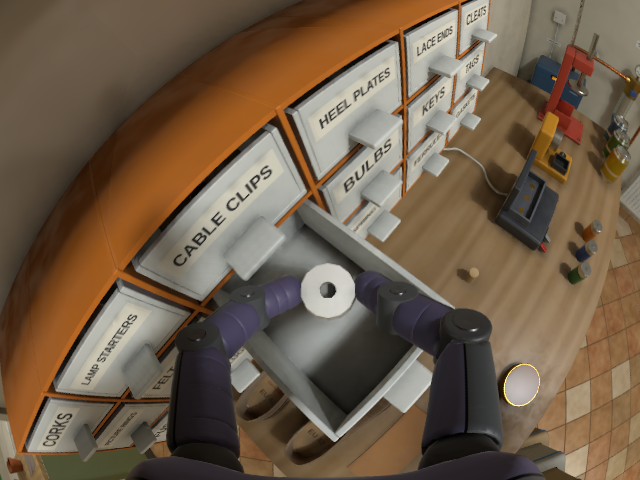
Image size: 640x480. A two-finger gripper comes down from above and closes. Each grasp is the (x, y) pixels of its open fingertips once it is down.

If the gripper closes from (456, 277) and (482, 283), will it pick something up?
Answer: Yes

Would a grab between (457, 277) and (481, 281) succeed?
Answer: Yes

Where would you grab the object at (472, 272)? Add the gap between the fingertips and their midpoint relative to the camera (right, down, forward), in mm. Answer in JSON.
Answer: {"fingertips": [[462, 270], [477, 284]], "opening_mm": 42, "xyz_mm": [299, 76, 480]}

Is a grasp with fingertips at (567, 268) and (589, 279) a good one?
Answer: Yes

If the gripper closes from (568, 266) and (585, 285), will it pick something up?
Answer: Yes

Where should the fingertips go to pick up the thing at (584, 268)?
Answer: [[573, 262], [583, 284]]

